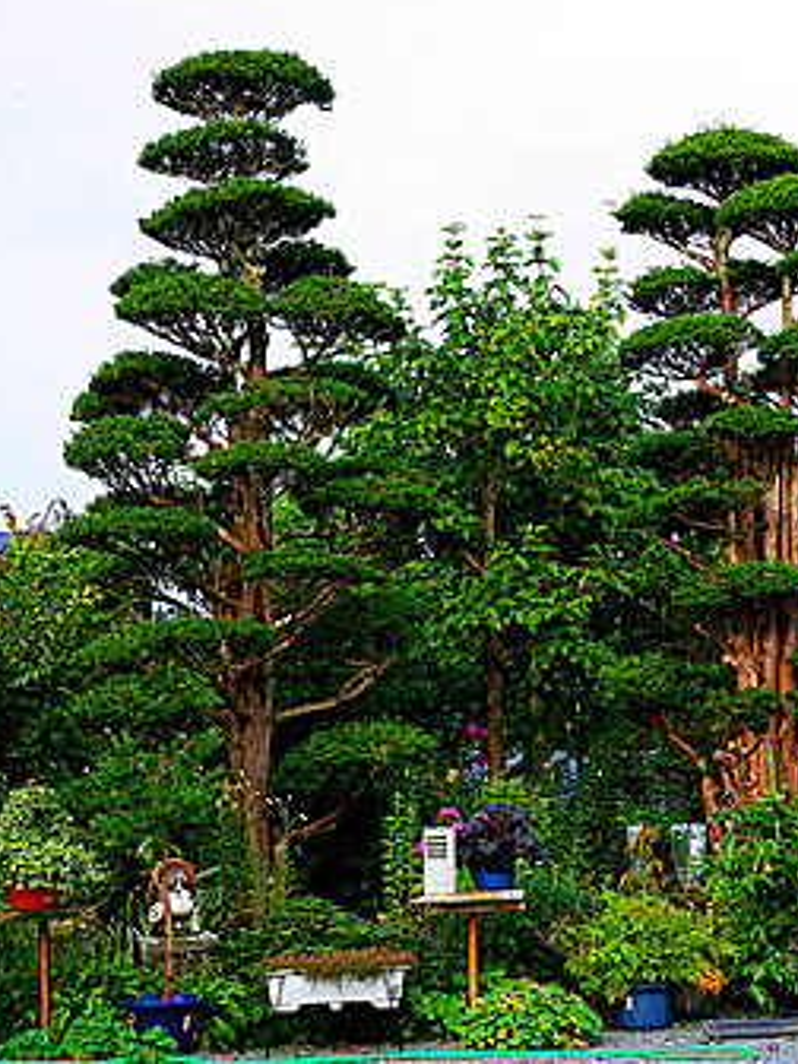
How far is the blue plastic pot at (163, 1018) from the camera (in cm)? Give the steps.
Opposite edges: (124, 1006), (201, 1006)
True size ~ 32.9 cm
Size in the image = 201 - 124 = 77 px
Focal length ~ 1540 px
Depth = focal length * true size / size in the image = 1540 * 32.9 / 77 = 658.0 cm
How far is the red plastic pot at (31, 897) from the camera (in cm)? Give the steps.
Opposite edges: (5, 899), (59, 899)
True size ~ 22.7 cm
Size in the image = 59 - 5 = 54 px
Depth = focal length * true size / size in the image = 1540 * 22.7 / 54 = 647.4 cm
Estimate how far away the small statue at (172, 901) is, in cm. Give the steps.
Opposite edges: (177, 857), (177, 933)
True size ~ 33.3 cm
Size in the image = 933 - 857 = 76 px
Depth = focal length * true size / size in the image = 1540 * 33.3 / 76 = 674.8 cm
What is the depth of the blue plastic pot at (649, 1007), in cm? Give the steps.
Opposite edges: (619, 1007), (674, 1007)
True size ~ 25.7 cm
Size in the image = 674 - 619 = 55 px
Depth = focal length * true size / size in the image = 1540 * 25.7 / 55 = 719.6 cm
